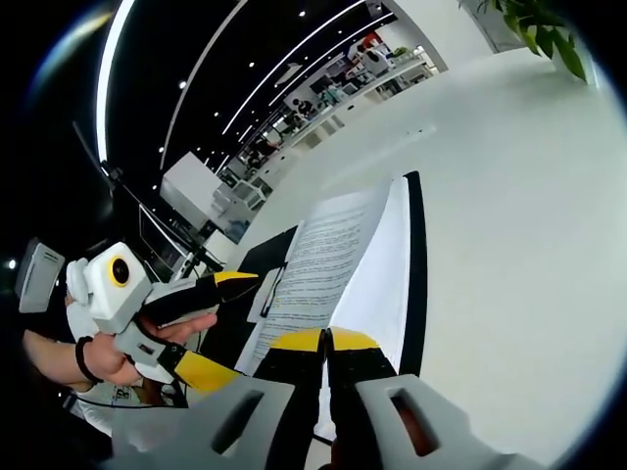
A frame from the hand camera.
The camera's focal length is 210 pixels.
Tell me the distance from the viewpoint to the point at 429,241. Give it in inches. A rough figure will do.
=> 7 inches
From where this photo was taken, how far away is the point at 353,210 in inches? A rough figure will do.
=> 11 inches
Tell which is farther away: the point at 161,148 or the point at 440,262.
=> The point at 161,148
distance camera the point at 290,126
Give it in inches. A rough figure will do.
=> 191 inches
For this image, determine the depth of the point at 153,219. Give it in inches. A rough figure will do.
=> 19 inches
